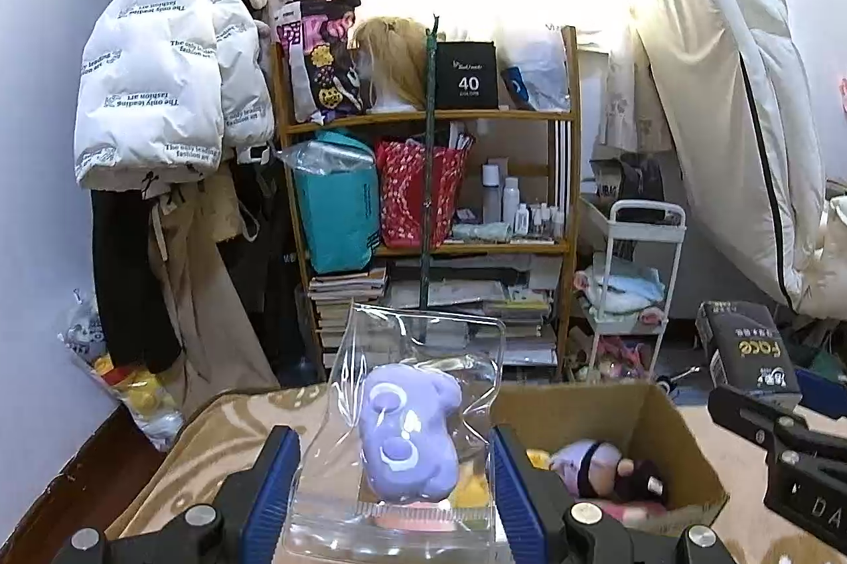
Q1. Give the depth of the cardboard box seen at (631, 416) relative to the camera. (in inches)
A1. 13

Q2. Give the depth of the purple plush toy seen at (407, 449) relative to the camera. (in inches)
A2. 4

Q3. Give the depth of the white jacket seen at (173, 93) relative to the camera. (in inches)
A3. 22

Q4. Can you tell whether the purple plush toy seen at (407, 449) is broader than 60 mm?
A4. no

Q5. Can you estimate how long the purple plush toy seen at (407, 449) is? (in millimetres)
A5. 40

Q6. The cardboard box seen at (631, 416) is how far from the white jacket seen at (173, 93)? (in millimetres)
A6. 798

